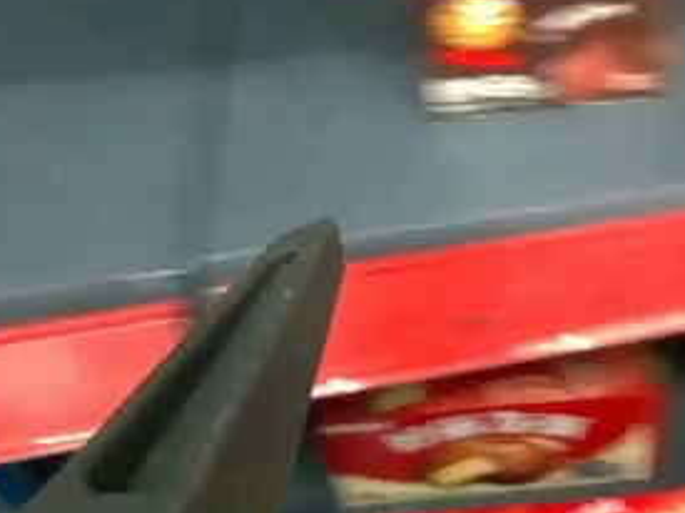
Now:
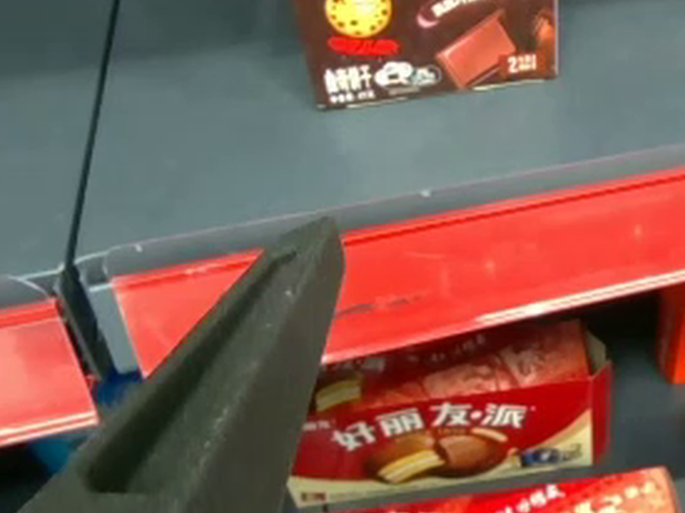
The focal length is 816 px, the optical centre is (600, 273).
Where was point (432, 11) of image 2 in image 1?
[550, 26]
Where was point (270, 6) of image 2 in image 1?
[382, 12]
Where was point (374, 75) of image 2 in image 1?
[481, 87]
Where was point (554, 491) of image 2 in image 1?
[611, 506]
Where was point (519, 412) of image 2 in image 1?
[572, 422]
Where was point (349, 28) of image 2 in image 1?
[467, 41]
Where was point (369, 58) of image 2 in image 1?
[484, 70]
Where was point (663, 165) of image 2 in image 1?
out of view
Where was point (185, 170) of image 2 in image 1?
[299, 175]
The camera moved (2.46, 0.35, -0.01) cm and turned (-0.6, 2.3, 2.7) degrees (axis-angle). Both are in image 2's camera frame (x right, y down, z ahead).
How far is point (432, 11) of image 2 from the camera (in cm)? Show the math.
Match in image 1: (550, 26)
Lens distortion: small
With the camera's turn undone = (550, 26) rotated by (0.6, -2.3, -2.7) degrees = (505, 19)
Disparity in x = 505 - 432 = 73 px
Pixels from centre = 505 - 600 = -95 px
Depth = (focal length * move right - pixels from centre * move ahead) / disparity = (816 * 2.46 - (-95) * (-0.01)) / 73 = (2007.36 - 0.95) / 73 = 2006.41 / 73 = 27.5 cm
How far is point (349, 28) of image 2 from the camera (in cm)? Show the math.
Match in image 1: (467, 41)
Lens distortion: small
With the camera's turn undone = (467, 41) rotated by (0.6, -2.3, -2.7) degrees = (422, 37)
Disparity in x = 422 - 349 = 73 px
Pixels from centre = 422 - 600 = -178 px
Depth = (focal length * move right - pixels from centre * move ahead) / disparity = (816 * 2.46 - (-178) * (-0.01)) / 73 = (2007.36 - 1.78) / 73 = 2005.58 / 73 = 27.5 cm
